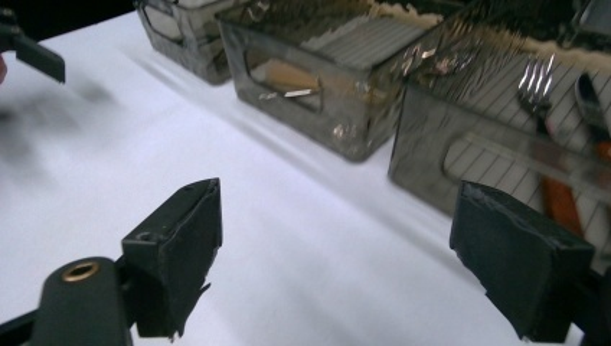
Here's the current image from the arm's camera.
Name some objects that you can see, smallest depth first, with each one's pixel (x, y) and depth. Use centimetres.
1. clear gray plastic bin: [461, 117]; 14.8 cm
2. clear gray plastic bin: [333, 71]; 19.1 cm
3. knife with brown handle: [588, 103]; 26.2 cm
4. fork with brown handle: [533, 88]; 28.1 cm
5. clear gray plastic bin: [186, 32]; 29.3 cm

